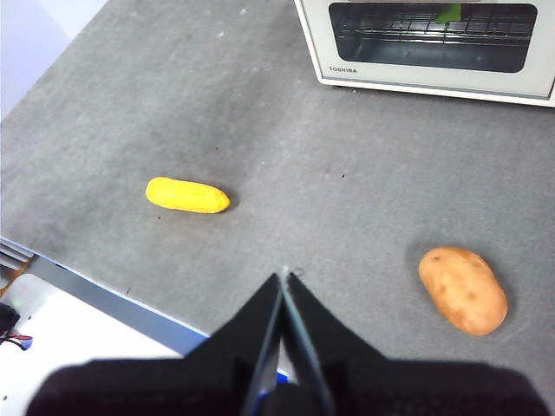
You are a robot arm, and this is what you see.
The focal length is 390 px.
<question>Let me check the distance from the surface at [543, 178] to the yellow corn cob seen at [187, 195]. (in mm) No need to be exact.</question>
<answer>437</answer>
<question>Let me check the distance from the oven seen at [434, 43] to the brown potato seen at [463, 289]. (in mm) No need to be exact.</question>
<answer>328</answer>
<question>Let me check the distance from the surface at [481, 254] to the surface at [230, 372]. (in mm) No need to be exact.</question>
<answer>432</answer>
<question>Let me check the distance from the surface at [469, 166] to the surface at [88, 208]. (in mm) No need to be exact.</question>
<answer>568</answer>
<question>Let me check the distance from the surface at [484, 165] to the surface at [138, 364]. (in mm) No need to be exact.</question>
<answer>499</answer>
<question>which is nearer, the yellow corn cob seen at [187, 195] or the brown potato seen at [463, 289]</question>
<answer>brown potato</answer>
<question>What is the depth value of the surface at [484, 165]? (in mm) No need to be exact.</question>
<answer>475</answer>
<question>Out of the surface at [88, 208] and the oven seen at [434, 43], which one is the farther away?</question>
<answer>surface at [88, 208]</answer>
